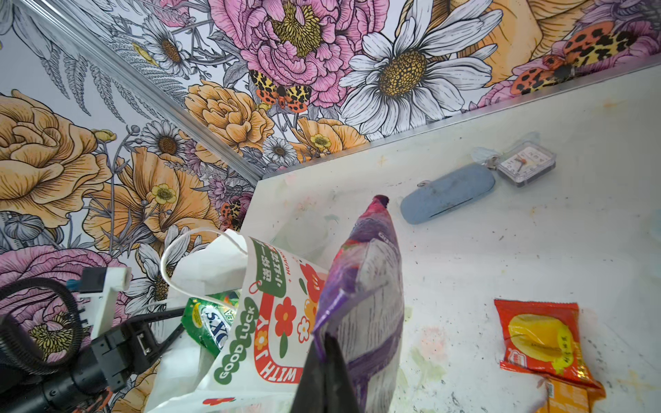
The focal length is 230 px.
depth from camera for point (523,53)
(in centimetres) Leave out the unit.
41.1
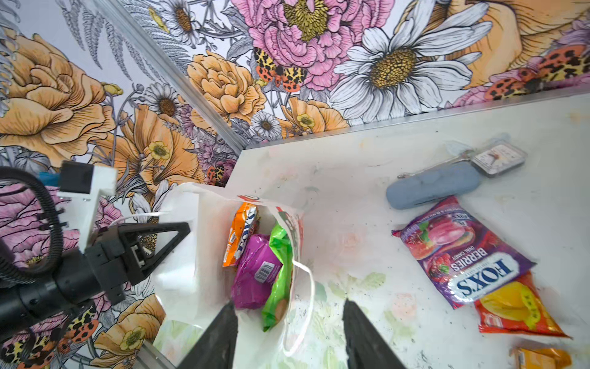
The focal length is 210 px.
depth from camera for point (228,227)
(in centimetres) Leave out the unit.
38.1
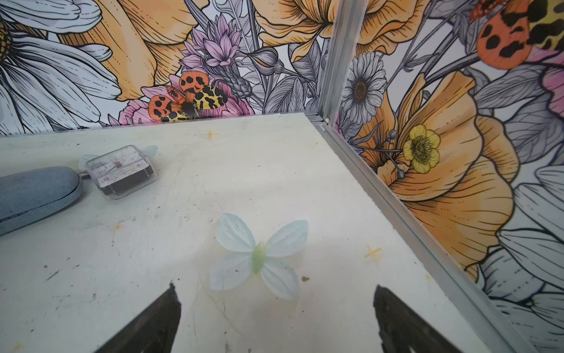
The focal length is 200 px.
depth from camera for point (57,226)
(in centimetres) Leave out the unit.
21.3
